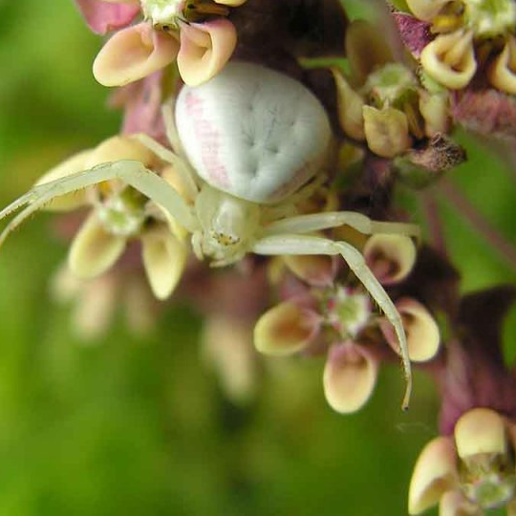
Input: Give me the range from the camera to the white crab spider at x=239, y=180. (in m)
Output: 0.074 m
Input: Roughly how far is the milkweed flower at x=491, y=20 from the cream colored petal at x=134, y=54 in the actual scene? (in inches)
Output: 0.6 in
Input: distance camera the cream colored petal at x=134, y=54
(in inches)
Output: 3.0 in
